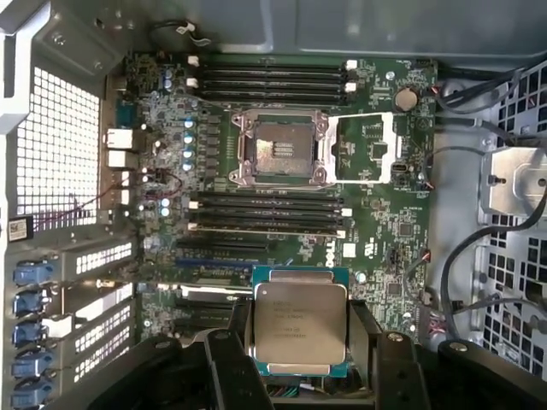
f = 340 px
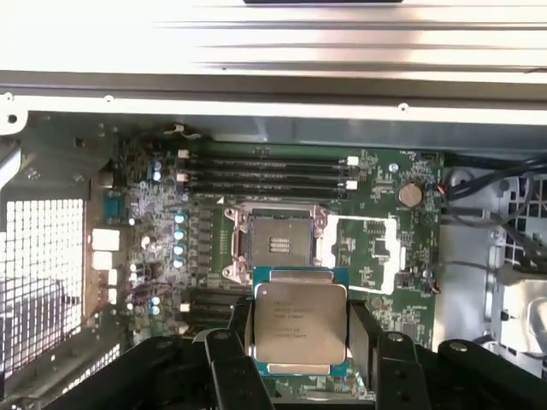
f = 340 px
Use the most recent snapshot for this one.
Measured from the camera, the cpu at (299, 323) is 158 millimeters away.
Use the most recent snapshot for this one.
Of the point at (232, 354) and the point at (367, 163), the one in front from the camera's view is the point at (232, 354).
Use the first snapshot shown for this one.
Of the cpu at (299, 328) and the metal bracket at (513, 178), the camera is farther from the metal bracket.
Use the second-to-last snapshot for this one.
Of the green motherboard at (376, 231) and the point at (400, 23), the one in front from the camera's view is the point at (400, 23).
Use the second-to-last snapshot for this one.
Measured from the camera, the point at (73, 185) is 268 millimeters away.
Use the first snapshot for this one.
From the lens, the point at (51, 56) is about 230 millimeters away.
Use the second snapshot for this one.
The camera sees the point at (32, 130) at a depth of 184 millimeters.
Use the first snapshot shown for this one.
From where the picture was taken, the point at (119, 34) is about 271 millimeters away.
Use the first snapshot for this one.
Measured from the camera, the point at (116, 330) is 307 millimeters away.
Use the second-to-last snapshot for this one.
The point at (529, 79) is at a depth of 284 millimeters.
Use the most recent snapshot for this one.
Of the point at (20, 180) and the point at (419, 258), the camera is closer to the point at (20, 180).
